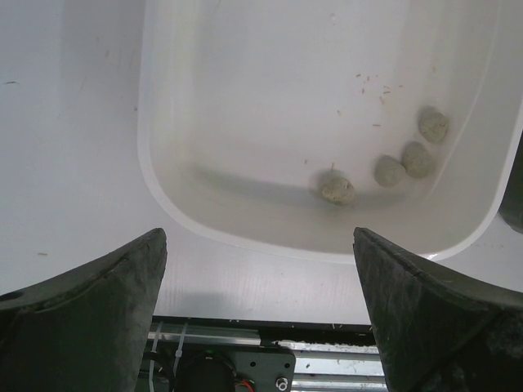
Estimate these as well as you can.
Query: How far ahead, along the approach direction, is the cream-white plastic tub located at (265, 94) from the gripper fingers? Use a full sentence.
Result: Only counting the approach direction, the cream-white plastic tub is forward of the fingertip plane by 21.1 cm.
Query: How far is the cream-white plastic tub laterally from where the fingertips are? Use a full sentence.
Result: The lateral shift required before the jaws line up with the cream-white plastic tub is 0.6 cm right.
